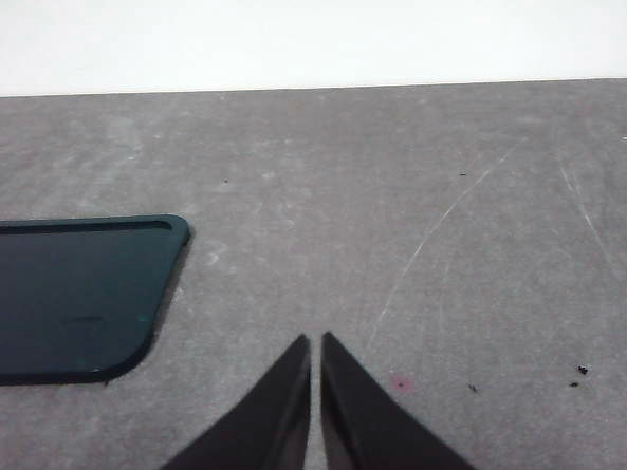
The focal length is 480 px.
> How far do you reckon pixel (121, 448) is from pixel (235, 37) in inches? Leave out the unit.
21.9
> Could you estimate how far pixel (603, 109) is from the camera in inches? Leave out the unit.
23.0
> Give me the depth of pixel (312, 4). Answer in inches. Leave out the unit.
24.6
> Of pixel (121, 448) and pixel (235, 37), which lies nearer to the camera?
pixel (121, 448)
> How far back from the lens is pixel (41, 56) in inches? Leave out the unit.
25.9
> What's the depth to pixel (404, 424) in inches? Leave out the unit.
3.1
